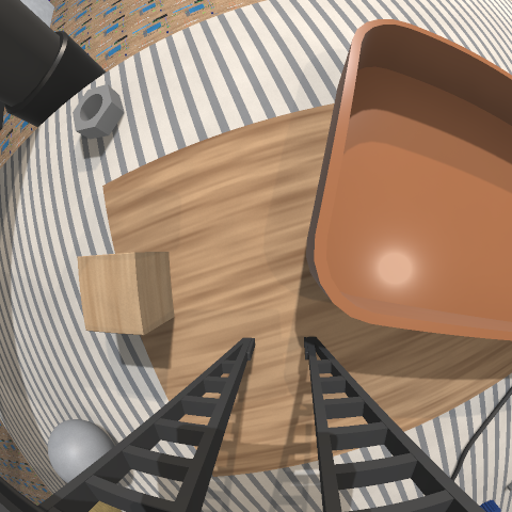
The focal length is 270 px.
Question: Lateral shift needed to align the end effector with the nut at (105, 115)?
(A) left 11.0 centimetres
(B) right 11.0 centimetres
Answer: (A)

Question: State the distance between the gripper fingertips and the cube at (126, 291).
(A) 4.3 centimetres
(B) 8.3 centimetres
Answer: (B)

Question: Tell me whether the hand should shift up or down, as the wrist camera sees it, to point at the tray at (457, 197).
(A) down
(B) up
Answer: (B)

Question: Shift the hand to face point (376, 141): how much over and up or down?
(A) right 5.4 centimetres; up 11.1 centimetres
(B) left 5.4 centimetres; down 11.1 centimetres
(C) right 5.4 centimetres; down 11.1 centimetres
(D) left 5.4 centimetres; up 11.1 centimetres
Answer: (A)

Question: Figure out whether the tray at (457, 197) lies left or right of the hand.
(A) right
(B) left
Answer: (A)

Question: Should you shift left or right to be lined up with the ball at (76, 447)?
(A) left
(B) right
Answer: (A)

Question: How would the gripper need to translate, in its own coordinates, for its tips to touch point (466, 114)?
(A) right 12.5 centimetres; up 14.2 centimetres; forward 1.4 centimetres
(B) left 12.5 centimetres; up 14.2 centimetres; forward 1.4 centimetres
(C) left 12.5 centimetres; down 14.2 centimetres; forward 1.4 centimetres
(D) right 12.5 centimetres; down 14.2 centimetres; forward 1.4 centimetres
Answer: (A)

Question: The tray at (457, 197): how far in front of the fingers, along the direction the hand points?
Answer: 0.8 centimetres

